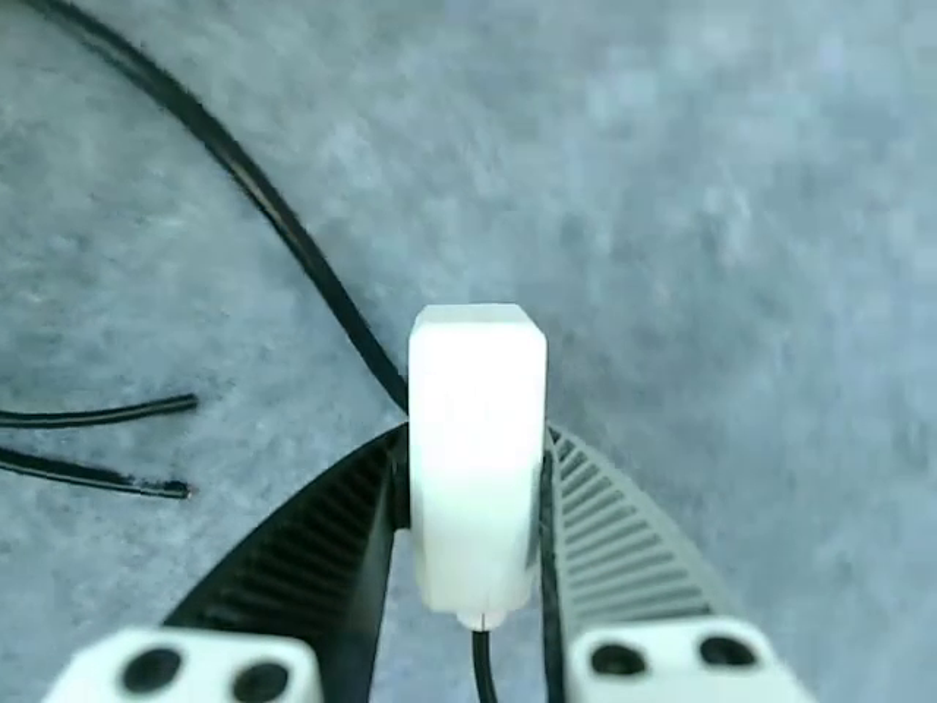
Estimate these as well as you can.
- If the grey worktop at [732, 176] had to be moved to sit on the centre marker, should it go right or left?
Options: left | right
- left
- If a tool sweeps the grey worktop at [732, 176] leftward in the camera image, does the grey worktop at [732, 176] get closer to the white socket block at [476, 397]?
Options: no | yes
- yes
